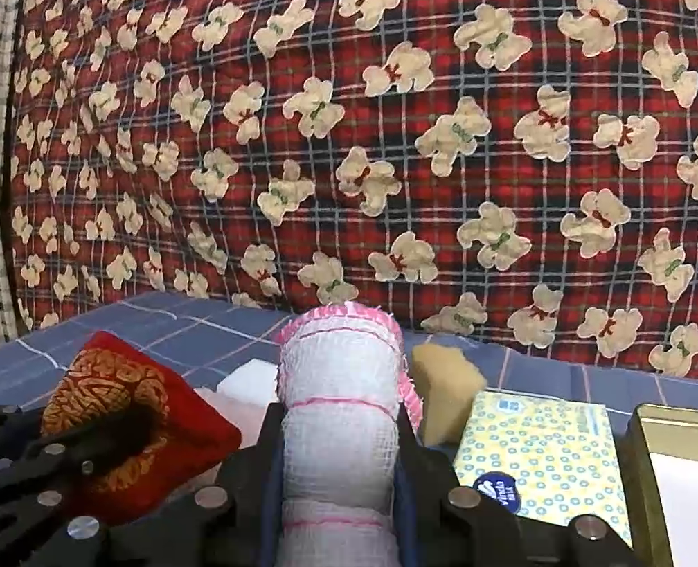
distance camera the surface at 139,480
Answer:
130 millimetres
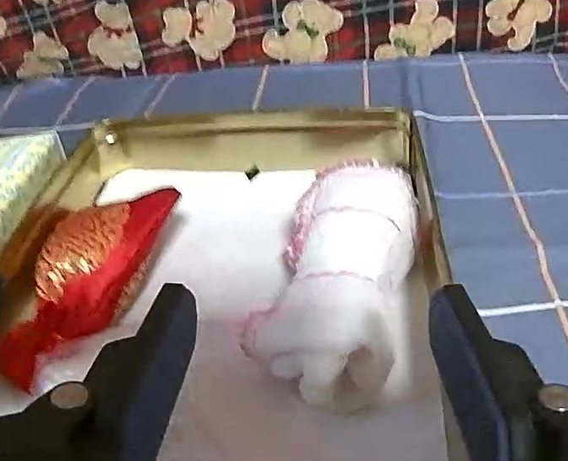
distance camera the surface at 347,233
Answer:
206 millimetres
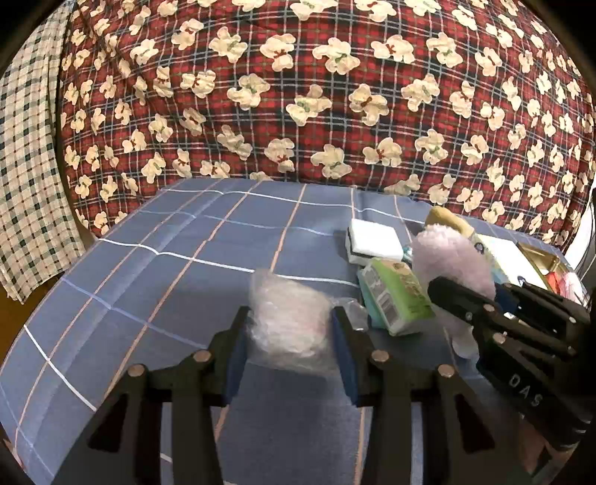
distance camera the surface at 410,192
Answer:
414 millimetres
